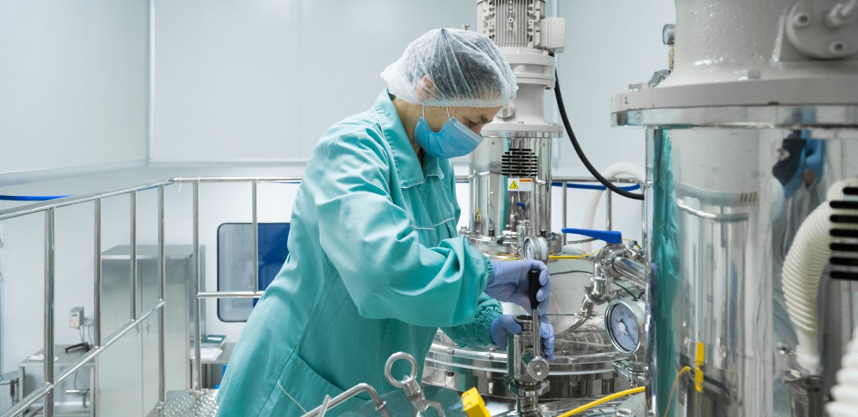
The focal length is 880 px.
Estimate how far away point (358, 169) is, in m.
1.368
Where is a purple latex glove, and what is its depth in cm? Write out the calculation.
Location: (515, 329)
Endpoints: (489, 325), (553, 342)
Size in the image = √((553 - 489)² + (342 - 325)²) = 66 px
Physical size ≈ 11.6 cm
Distance = focal length · physical size / size in the image = 880 · 11.6 / 66 = 154.7 cm
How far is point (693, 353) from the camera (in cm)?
102.4
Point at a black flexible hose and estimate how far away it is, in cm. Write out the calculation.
Location: (578, 147)
Endpoints: (554, 71), (624, 196)
Size in the image = √((624 - 554)² + (196 - 71)²) = 143 px
Physical size ≈ 38.5 cm
Distance = focal length · physical size / size in the image = 880 · 38.5 / 143 = 236.9 cm
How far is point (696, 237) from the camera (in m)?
1.005
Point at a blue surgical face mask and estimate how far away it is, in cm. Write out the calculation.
Location: (446, 138)
Endpoints: (414, 133), (481, 141)
Size in the image = √((481 - 414)² + (141 - 133)²) = 67 px
Physical size ≈ 12.0 cm
Distance = focal length · physical size / size in the image = 880 · 12.0 / 67 = 157.6 cm
